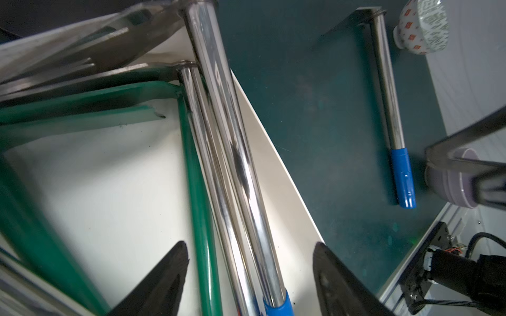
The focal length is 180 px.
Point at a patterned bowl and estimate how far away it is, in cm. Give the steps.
Pixel: (420, 31)
Edge pixels: (394, 27), (448, 27)
Size in the image = 448 - 394 = 54 px
Real size: about 10.4 cm
Depth = focal length * real size / size in the image = 180 * 10.4 / 54 = 34.7 cm
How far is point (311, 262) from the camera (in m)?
0.243
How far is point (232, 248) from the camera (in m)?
0.160
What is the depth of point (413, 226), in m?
0.375
